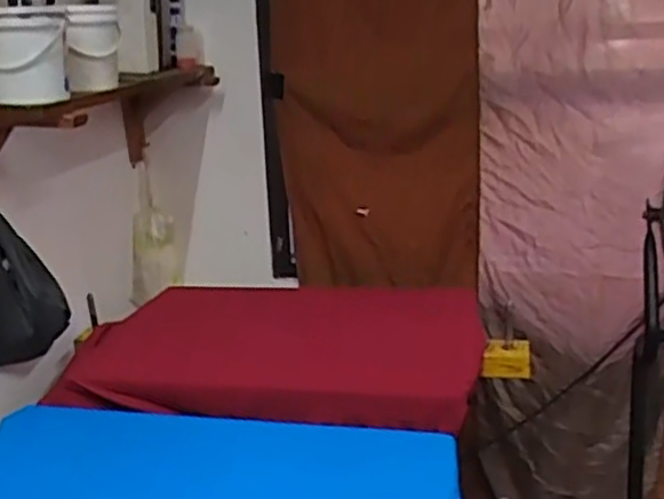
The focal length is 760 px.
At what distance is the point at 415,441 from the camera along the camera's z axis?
3.089 ft

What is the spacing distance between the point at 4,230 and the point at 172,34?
1.772ft

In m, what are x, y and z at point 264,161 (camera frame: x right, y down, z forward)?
(-0.140, -0.182, 1.572)

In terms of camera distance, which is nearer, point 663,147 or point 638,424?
point 638,424

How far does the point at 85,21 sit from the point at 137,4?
0.302 m

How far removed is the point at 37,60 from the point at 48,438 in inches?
20.15

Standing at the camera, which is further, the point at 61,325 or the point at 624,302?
the point at 624,302

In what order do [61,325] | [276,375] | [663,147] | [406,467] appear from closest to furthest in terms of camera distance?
[406,467]
[61,325]
[276,375]
[663,147]

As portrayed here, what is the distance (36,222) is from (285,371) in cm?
58.2

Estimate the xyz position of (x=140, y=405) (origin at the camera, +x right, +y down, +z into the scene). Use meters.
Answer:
(-0.291, 0.236, 1.136)

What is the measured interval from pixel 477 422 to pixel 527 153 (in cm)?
58.0

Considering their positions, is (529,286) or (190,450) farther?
(529,286)

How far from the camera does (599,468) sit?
1620 millimetres

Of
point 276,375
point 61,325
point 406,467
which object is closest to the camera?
point 406,467

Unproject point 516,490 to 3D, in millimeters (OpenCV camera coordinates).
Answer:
(405, 530, 1688)

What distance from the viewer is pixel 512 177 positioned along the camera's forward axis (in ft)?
4.931

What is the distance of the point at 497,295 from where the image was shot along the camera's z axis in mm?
1608

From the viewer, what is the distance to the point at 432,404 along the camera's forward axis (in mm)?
1069

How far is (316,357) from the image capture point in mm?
1464

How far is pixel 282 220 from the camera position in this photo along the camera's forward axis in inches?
64.68

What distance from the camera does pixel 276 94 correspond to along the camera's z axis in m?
1.537

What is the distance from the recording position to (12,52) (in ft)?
3.286

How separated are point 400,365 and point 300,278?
0.335 m
